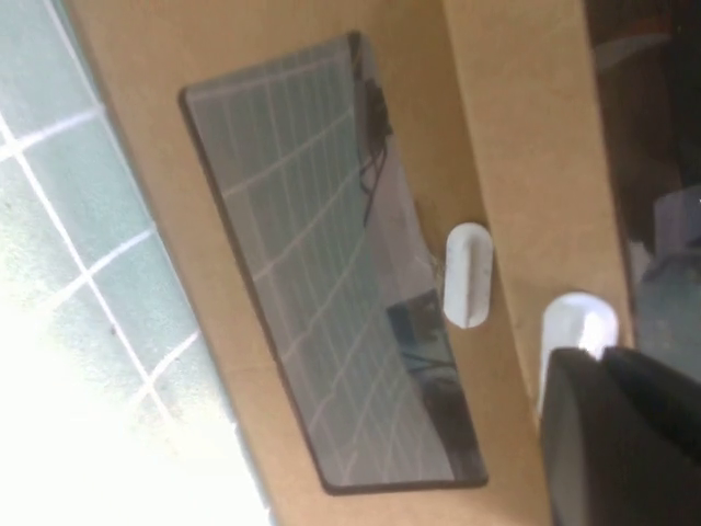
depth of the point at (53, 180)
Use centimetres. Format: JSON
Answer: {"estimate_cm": 23.3}
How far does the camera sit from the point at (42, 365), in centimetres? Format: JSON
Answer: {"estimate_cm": 22.0}
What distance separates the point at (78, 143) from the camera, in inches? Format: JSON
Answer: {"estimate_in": 9.7}
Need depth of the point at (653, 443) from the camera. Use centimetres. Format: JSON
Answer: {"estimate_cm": 8.2}
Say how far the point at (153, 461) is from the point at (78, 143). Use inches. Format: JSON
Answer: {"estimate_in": 4.9}
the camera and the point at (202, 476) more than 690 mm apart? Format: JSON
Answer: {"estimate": false}
